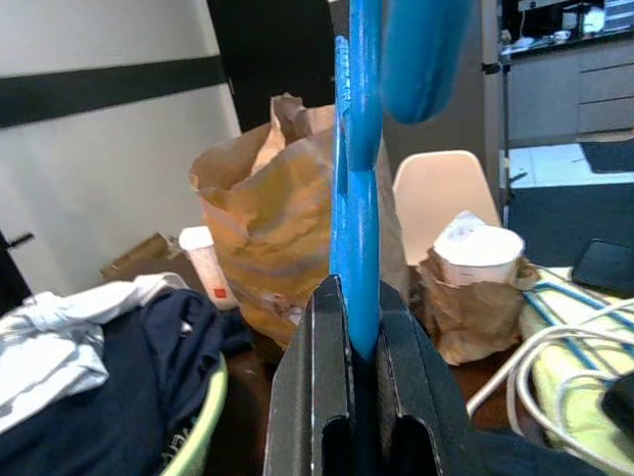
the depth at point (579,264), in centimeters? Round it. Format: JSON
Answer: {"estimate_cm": 52}
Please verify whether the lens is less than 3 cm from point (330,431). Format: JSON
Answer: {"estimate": false}
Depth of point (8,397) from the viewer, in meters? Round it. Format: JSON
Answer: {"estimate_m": 0.32}
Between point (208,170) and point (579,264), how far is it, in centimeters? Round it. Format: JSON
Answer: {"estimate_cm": 47}
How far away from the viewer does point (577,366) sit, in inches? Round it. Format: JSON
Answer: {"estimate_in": 15}
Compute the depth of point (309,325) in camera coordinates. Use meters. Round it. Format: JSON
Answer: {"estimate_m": 0.08}
